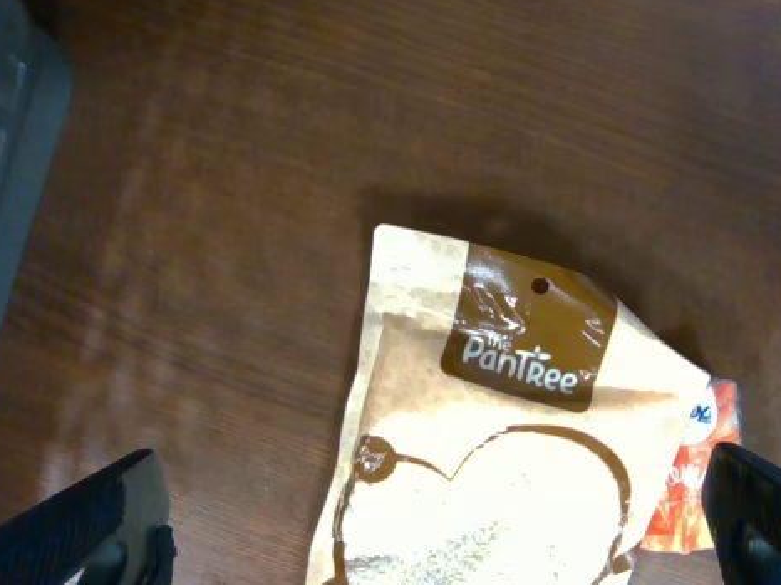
how far the beige snack pouch seen at (x=522, y=398) from gripper fingers
approximately 15.6 cm

